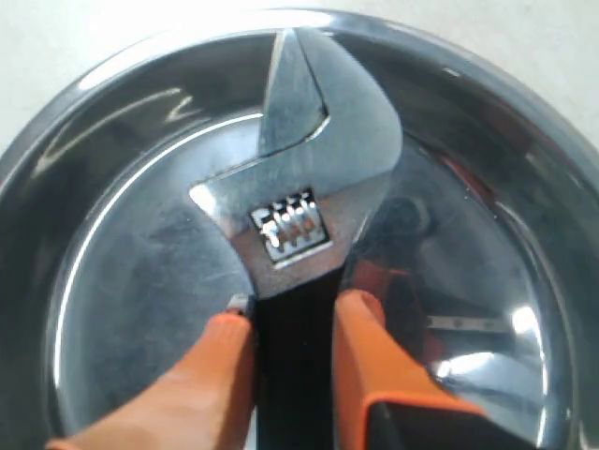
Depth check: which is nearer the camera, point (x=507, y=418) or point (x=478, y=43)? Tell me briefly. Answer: Between point (x=507, y=418) and point (x=478, y=43), the one more in the foreground is point (x=507, y=418).
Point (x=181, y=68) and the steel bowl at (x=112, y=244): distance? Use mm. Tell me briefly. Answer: From point (x=181, y=68) to the steel bowl at (x=112, y=244) it is 80 mm.
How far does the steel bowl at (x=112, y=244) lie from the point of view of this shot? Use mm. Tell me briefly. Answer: The distance between the lens and the steel bowl at (x=112, y=244) is 192 mm.
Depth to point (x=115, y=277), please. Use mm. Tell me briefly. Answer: The z-distance from the camera to point (x=115, y=277) is 190 mm.
